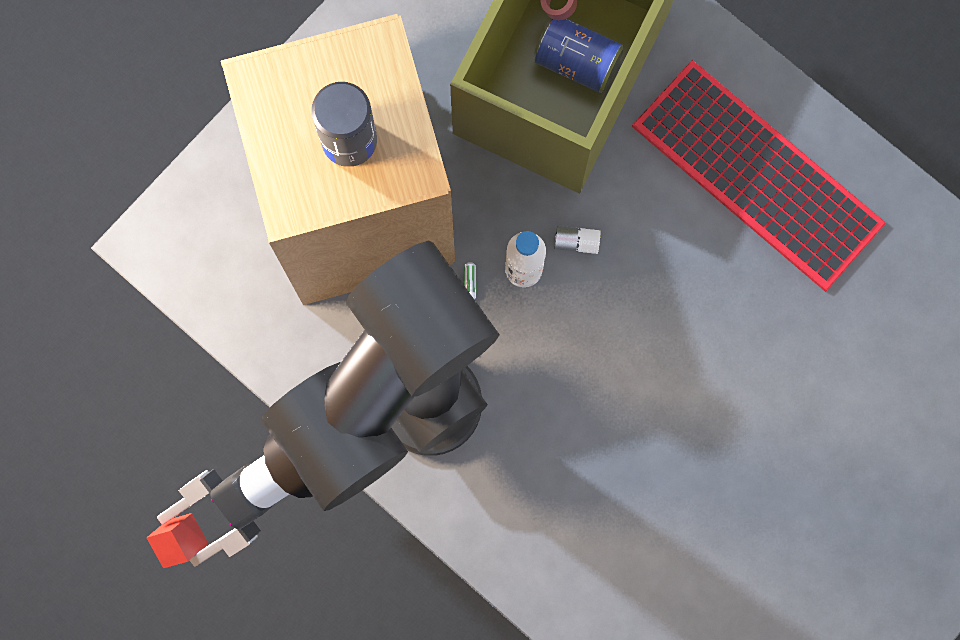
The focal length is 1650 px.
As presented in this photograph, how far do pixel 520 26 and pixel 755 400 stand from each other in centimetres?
62.9

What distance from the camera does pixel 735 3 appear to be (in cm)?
330.9

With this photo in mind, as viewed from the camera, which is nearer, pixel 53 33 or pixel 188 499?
pixel 188 499

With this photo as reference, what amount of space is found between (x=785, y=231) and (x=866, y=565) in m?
0.471

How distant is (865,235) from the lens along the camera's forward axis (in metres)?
2.304

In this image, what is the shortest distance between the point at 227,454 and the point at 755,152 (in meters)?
1.289

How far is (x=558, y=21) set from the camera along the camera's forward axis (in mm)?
2303

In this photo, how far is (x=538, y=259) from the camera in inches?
86.01

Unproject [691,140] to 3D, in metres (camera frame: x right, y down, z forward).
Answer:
(0.298, -0.253, 2.328)

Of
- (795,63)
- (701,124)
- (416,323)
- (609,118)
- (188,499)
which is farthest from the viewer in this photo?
(795,63)

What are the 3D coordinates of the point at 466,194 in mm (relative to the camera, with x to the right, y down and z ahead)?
(-19, -177, 2331)

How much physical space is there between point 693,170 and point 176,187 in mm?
729

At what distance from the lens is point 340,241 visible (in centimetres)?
201.2

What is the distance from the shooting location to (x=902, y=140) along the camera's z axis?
3258 mm

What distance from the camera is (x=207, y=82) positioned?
10.753ft

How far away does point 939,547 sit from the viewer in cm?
224.3

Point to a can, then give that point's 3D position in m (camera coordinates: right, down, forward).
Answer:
(344,123), at (-0.149, -0.217, 1.823)

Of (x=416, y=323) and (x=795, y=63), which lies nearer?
(x=416, y=323)

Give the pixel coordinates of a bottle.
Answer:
(525, 259)
